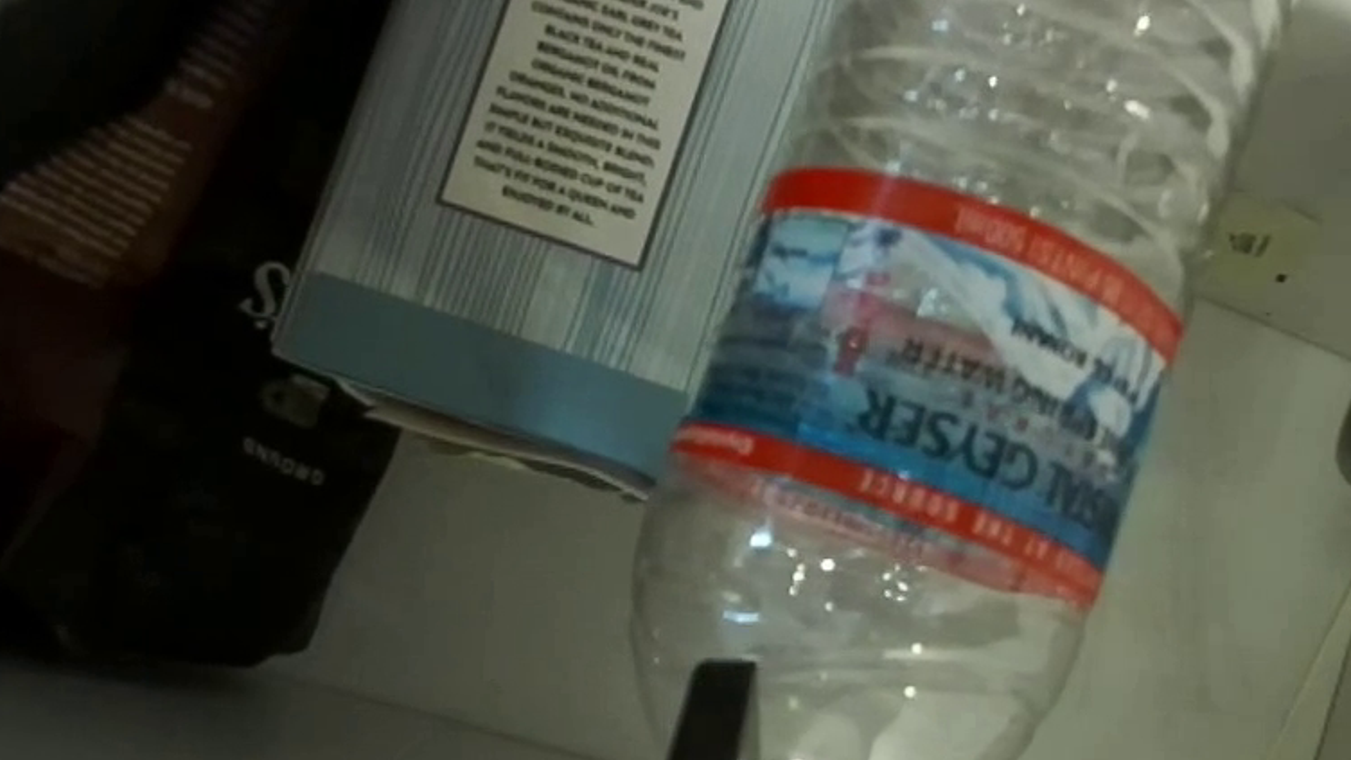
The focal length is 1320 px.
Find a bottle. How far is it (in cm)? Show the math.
Pixel: (908, 444)
Edges: (737, 280), (1150, 418)
Apparent span = √((1150 − 737)² + (418 − 280)²) = 435 px
Actual span ≈ 5.7 cm
Distance = focal length × actual span / apparent span = 1320 × 5.7 / 435 = 17.3 cm
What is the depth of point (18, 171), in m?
0.29
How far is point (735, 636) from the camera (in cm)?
16.5
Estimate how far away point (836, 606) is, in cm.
16.1
